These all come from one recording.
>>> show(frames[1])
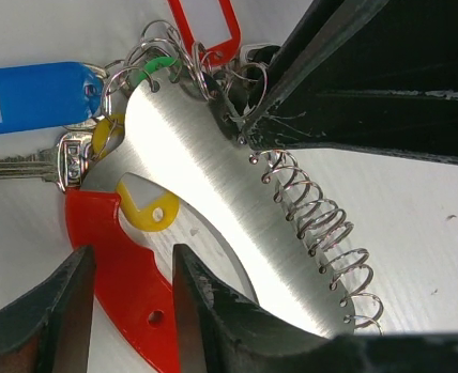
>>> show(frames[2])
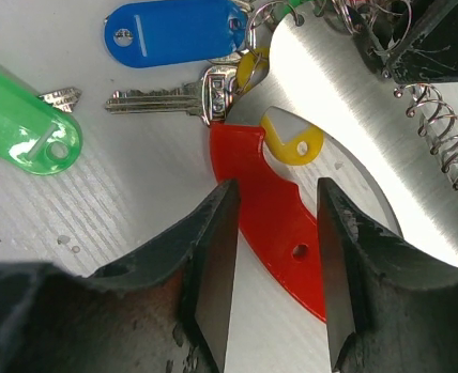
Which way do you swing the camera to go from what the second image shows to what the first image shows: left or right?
Right
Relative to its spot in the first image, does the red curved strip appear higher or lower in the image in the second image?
Higher
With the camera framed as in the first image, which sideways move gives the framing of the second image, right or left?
Left
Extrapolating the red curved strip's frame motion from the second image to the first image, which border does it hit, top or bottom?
Bottom
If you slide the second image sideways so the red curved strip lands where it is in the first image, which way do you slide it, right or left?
Left
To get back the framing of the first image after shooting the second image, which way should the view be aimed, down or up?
Up
